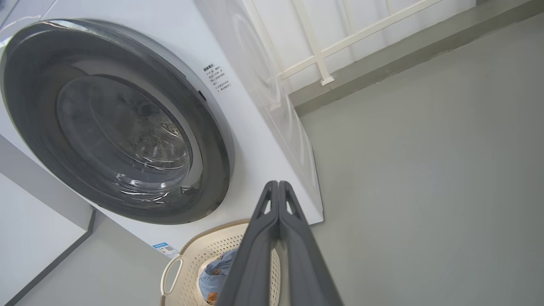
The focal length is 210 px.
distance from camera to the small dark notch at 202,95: 356 millimetres
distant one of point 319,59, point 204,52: point 319,59
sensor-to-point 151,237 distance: 675 millimetres
